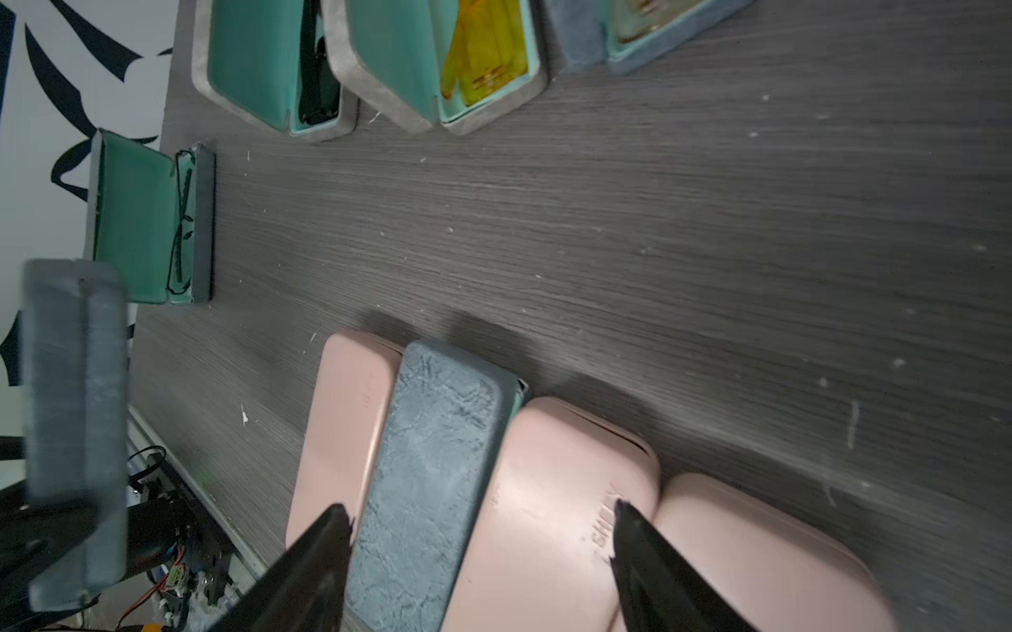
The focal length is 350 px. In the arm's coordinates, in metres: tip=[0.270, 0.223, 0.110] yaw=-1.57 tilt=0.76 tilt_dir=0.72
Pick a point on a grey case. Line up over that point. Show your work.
Grey case: pixel (455, 402)
Going straight down, the gripper lands at: (578, 456)
Error right in the image ≈ -0.064 m
Error up in the image ≈ 0.016 m
Image right, in the arm's axes = (cos(yaw), sin(yaw)) = (cos(-1.57), sin(-1.57)) = (0.001, -1.000)
Image up, in the arm's axes = (-sin(yaw), cos(yaw)) = (1.000, 0.001)
Move = error right × image right + error up × image up = -0.064 × (0.001, -1.000) + 0.016 × (1.000, 0.001) = (0.016, 0.064) m
Target = tip + move = (0.270, 0.223) + (0.016, 0.064) = (0.286, 0.287) m
Length of the move = √(0.016² + 0.064²) = 0.066 m
Already lined up (within 0.02 m)? 0.066 ≥ 0.02, so no
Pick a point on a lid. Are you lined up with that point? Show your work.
Lid: pixel (535, 580)
Going straight down, the gripper lands at: (578, 456)
Error right in the image ≈ -0.021 m
Error up in the image ≈ -0.055 m
Image right, in the arm's axes = (cos(yaw), sin(yaw)) = (cos(-1.57), sin(-1.57)) = (0.001, -1.000)
Image up, in the arm's axes = (-sin(yaw), cos(yaw)) = (1.000, 0.001)
Move = error right × image right + error up × image up = -0.021 × (0.001, -1.000) + (-0.055) × (1.000, 0.001) = (-0.055, 0.021) m
Target = tip + move = (0.270, 0.223) + (-0.055, 0.021) = (0.215, 0.244) m
Length of the move = √((-0.055)² + 0.021²) = 0.059 m
Lined up (within 0.02 m)? 0.059 ≥ 0.02, so no
